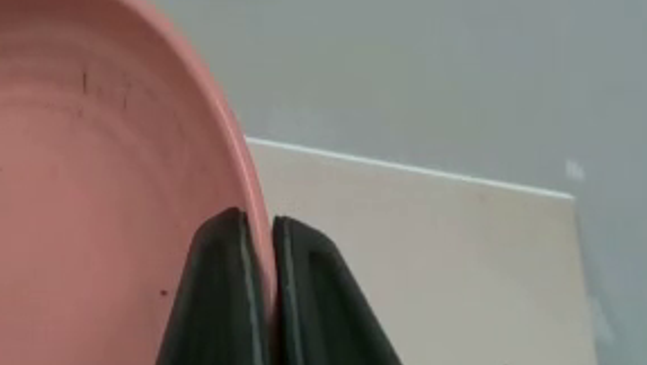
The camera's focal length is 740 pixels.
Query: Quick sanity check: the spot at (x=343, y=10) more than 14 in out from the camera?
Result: yes
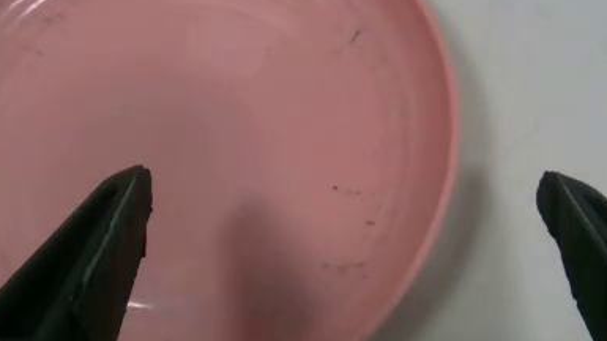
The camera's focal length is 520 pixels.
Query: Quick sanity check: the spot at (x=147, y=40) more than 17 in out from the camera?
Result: no
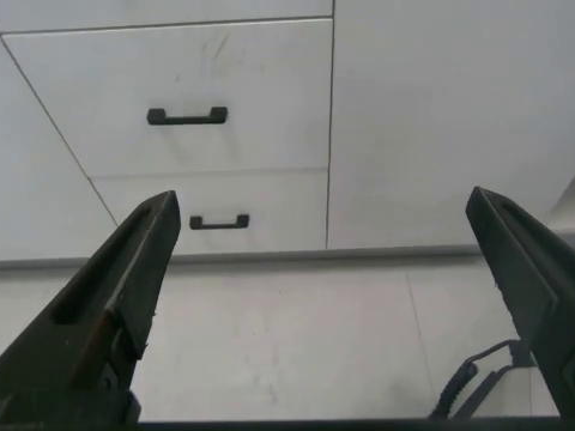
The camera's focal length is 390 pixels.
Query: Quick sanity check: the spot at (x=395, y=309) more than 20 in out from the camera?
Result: yes
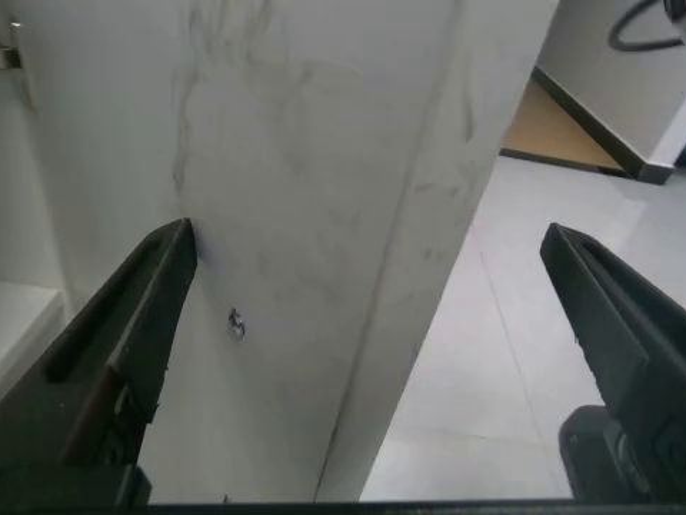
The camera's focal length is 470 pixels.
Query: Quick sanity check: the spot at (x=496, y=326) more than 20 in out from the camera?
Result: yes
